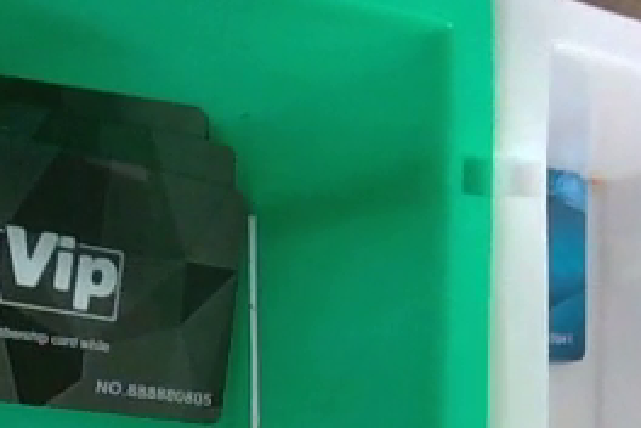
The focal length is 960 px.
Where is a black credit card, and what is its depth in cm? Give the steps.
Location: (44, 276)
Opposite edges: (15, 400), (46, 144)
Size in pixels = √((46 - 15)² + (400 - 144)²) = 258 px
Real size ≈ 5.3 cm
Distance from the camera = focal length · real size / size in pixels = 960 · 5.3 / 258 = 19.7 cm
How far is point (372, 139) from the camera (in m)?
0.18
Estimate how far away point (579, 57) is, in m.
0.18
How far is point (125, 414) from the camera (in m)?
0.20
